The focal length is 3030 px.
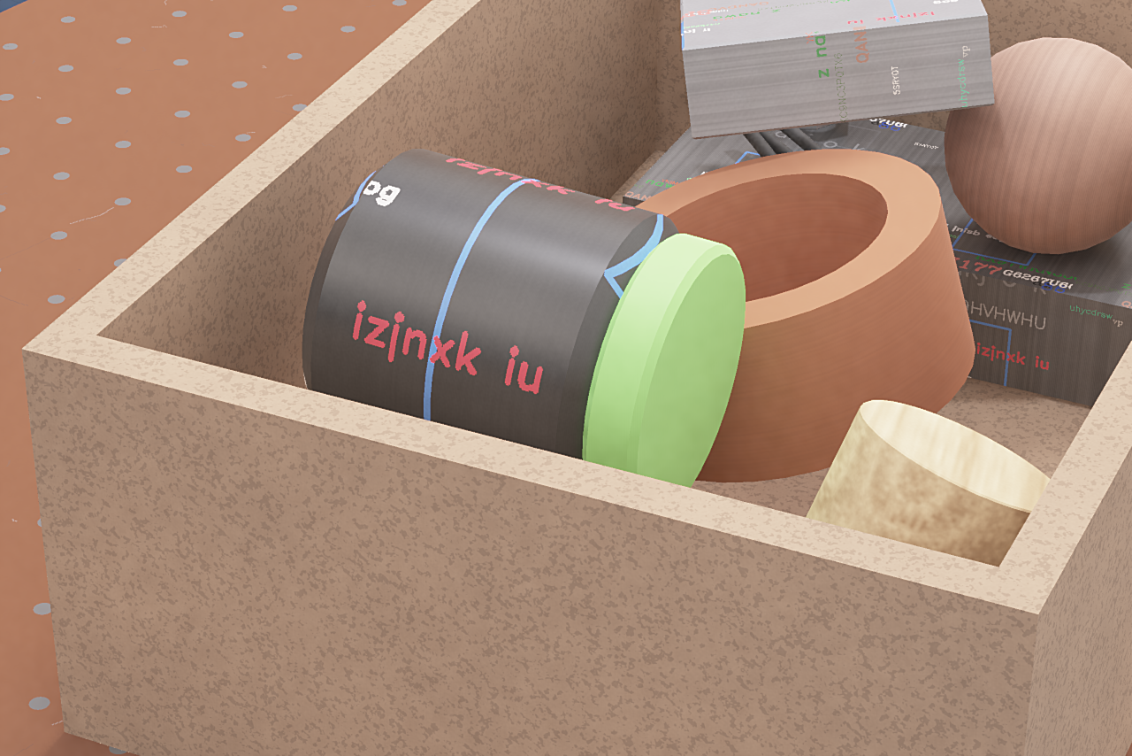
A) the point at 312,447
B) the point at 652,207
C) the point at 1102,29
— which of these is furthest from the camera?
the point at 1102,29

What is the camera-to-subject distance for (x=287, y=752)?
0.78 metres

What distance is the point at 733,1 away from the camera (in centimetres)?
93.4

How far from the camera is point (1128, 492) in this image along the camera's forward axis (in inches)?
28.28

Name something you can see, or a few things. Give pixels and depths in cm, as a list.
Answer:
- box (830, 61): 88.6 cm
- ball (1047, 148): 90.2 cm

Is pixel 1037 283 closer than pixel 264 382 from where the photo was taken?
No

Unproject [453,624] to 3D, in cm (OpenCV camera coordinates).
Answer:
(-2.7, 5.9, 72.8)

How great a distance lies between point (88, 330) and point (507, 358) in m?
0.10

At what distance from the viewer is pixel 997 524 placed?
2.383ft

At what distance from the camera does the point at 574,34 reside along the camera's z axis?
99.0 centimetres

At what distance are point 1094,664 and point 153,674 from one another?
0.788 feet

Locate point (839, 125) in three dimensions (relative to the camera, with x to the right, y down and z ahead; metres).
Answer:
(0.092, -0.085, 1.020)

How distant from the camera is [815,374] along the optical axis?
2.684ft

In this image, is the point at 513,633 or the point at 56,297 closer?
the point at 513,633

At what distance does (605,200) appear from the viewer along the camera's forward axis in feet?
2.56

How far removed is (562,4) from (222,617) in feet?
0.96

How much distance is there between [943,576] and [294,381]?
255 millimetres

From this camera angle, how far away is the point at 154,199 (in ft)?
3.48
